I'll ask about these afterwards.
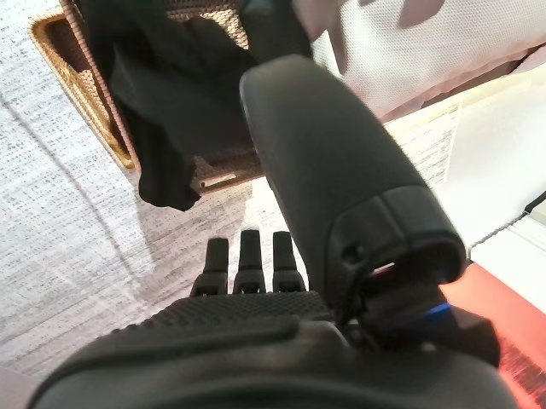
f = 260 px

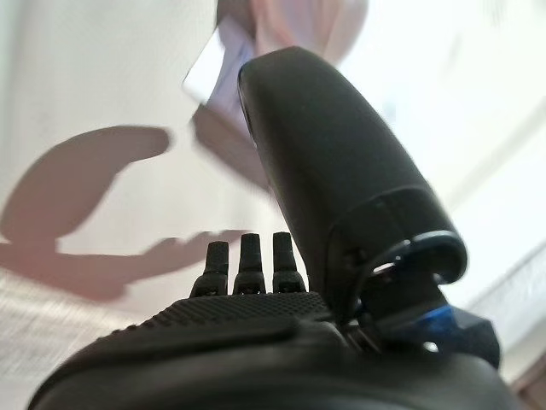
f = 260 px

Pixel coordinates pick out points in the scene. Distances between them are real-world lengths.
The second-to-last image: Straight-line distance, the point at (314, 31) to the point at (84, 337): 48.0 inches.
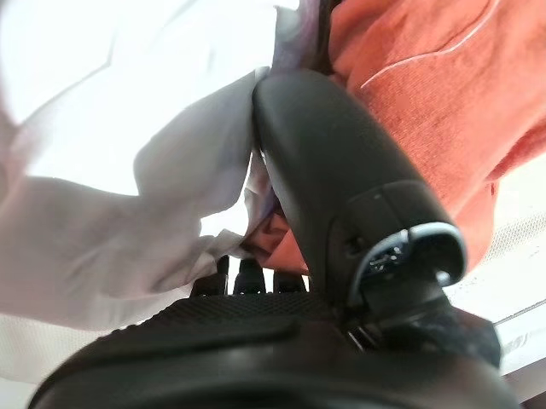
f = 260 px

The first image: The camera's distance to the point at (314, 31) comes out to 17.9 inches.
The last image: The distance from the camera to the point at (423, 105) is 4.3 inches.
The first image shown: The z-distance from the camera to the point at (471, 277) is 88.9 inches.
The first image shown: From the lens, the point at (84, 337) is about 38.2 inches away.
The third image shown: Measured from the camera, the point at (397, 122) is 4.4 inches away.
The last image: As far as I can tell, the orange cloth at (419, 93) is 4.3 inches from the camera.
